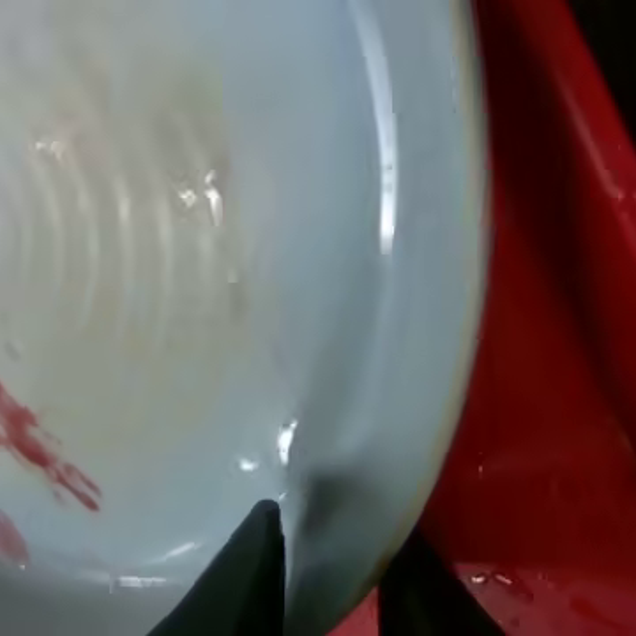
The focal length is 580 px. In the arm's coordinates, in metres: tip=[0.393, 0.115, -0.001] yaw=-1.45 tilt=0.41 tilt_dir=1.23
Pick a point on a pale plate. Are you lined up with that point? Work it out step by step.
Pale plate: at (165, 179)
Spot straight below the gripper: (335, 517)
Error right in the picture ~ -0.032 m
Error up in the picture ~ 0.055 m
Picture right, in the arm's axes = (cos(yaw), sin(yaw)) = (cos(-1.45), sin(-1.45)) = (0.121, -0.993)
Picture up, in the arm's axes = (-sin(yaw), cos(yaw)) = (0.993, 0.121)
Move = error right * picture right + error up * picture up = -0.032 * (0.121, -0.993) + 0.055 * (0.993, 0.121) = (0.051, 0.038) m
New position = tip + move = (0.393, 0.115) + (0.051, 0.038) = (0.444, 0.153) m
Distance to move = sqrt(0.051**2 + 0.038**2) = 0.064 m
Lined up (within 0.02 m)? 0.064 >= 0.02, so no
